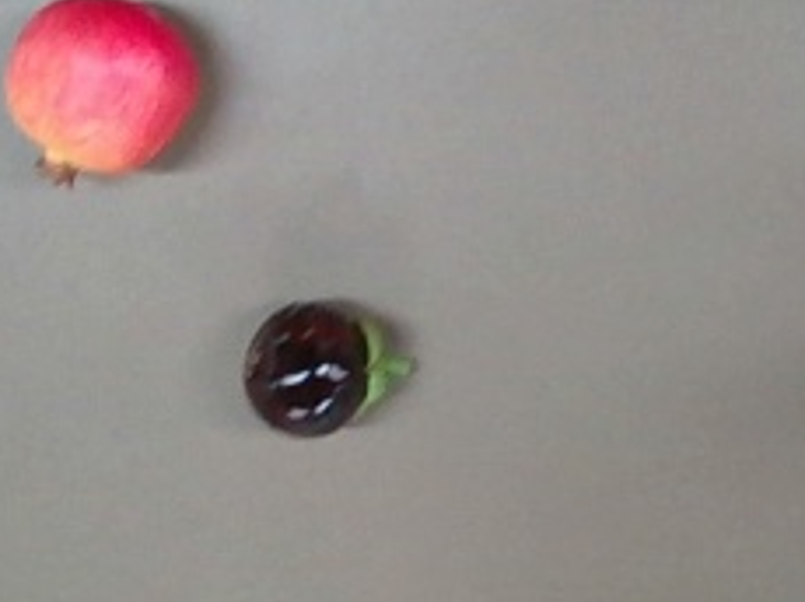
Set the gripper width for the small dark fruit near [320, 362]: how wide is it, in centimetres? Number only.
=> 6.6
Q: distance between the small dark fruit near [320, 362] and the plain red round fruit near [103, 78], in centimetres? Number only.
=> 15.3
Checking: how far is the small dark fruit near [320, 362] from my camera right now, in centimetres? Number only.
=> 60.6
